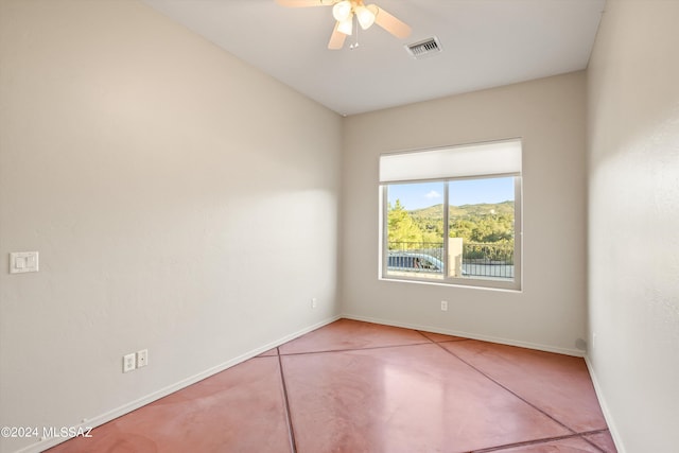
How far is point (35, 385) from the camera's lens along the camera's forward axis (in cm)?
194

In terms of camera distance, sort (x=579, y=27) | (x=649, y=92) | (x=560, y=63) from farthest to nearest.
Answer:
(x=560, y=63) > (x=579, y=27) > (x=649, y=92)

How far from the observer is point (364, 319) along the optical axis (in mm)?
4797

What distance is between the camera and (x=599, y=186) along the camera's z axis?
2.65m

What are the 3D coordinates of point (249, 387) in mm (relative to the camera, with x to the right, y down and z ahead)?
(-758, 1363, 2756)

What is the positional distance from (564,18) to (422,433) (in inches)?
132

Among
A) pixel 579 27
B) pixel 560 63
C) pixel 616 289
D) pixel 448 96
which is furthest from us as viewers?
pixel 448 96

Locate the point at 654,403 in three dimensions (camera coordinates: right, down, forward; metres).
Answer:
(1.38, 0.78, 1.43)

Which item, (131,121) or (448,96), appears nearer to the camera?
(131,121)

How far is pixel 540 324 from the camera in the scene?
12.0 ft

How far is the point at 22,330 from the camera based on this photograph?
190cm

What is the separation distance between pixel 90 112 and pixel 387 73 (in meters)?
2.75

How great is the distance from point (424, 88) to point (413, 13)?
1.41 metres

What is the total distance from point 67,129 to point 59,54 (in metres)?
0.47

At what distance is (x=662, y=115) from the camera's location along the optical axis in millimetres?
1352

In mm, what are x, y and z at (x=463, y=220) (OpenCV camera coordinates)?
(1623, -84, 4281)

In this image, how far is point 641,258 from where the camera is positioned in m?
1.61

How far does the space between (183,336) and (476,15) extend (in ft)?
11.8

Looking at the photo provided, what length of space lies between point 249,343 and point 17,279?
6.59ft

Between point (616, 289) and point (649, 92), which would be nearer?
point (649, 92)

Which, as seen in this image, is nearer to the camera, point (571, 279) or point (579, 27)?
point (579, 27)

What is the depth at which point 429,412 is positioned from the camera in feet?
7.87

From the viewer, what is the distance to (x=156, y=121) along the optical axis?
260 centimetres
